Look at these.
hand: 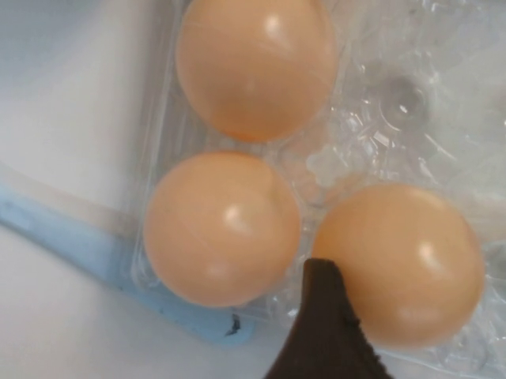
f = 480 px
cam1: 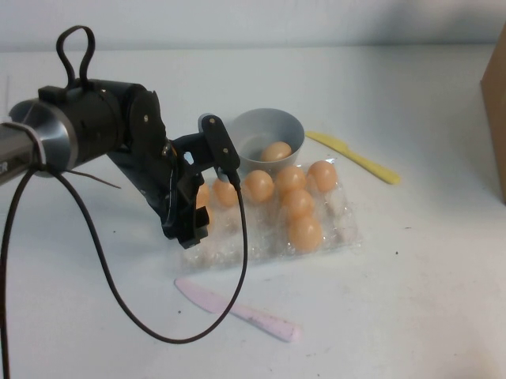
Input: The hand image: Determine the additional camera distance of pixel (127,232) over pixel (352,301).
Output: It's 6.5 centimetres deeper.
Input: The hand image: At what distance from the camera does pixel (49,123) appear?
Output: Its depth is about 19.2 centimetres.
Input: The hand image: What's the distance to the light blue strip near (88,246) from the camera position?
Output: That's 19.1 centimetres.
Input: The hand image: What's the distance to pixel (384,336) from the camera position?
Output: 12.6 centimetres or so.
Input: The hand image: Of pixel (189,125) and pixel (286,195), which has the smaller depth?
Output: Pixel (286,195) is the nearer one.
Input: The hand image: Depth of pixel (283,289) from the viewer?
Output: Pixel (283,289) sits about 18.3 centimetres away.
